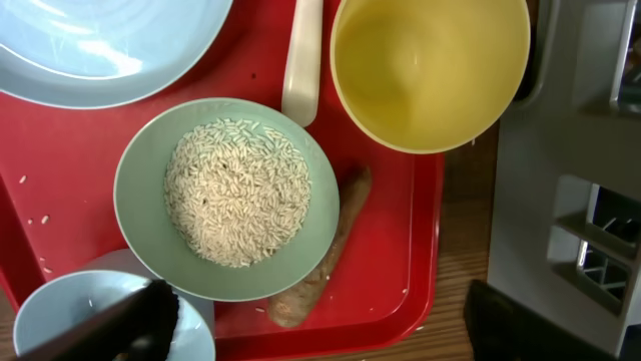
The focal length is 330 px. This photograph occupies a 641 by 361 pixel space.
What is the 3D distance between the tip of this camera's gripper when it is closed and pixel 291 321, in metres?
0.14

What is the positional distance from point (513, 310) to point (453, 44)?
0.14 meters

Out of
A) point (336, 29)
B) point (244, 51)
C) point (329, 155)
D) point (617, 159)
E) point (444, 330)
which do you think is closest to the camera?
point (336, 29)

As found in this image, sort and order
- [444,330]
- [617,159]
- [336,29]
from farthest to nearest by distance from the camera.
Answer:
[444,330] > [617,159] > [336,29]

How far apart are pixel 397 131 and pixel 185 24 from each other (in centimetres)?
13.2

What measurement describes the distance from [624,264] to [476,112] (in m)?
0.10

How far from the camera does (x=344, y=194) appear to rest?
0.701 feet

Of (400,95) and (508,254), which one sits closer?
(400,95)

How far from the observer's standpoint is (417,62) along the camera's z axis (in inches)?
7.68

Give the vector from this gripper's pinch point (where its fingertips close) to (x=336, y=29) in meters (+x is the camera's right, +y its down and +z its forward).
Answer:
(0.006, -0.088, 0.020)

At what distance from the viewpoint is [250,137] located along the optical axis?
20.0cm

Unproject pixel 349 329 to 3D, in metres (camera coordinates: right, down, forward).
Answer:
(0.022, 0.122, 0.267)

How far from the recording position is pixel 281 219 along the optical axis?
0.21m

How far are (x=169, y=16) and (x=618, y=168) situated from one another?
0.785 feet

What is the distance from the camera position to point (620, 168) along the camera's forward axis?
146mm

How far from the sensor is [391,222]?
24.0 cm

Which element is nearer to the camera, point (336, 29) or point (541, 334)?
point (541, 334)

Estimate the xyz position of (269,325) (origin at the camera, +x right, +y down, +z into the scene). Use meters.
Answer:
(-0.042, 0.116, 0.262)

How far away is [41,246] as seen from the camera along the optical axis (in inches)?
8.78

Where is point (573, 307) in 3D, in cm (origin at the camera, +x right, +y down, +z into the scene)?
(14.3, 7.2, 18.3)

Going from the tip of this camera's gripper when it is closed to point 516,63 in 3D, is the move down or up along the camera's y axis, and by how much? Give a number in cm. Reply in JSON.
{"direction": "up", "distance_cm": 7.9}

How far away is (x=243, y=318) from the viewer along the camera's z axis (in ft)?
0.84

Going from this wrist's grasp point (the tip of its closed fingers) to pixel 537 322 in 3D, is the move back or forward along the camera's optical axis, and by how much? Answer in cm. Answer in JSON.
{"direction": "back", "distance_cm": 2.8}

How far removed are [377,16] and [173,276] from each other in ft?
0.63

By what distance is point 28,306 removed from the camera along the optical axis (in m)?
0.19

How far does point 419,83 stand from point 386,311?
0.18 m
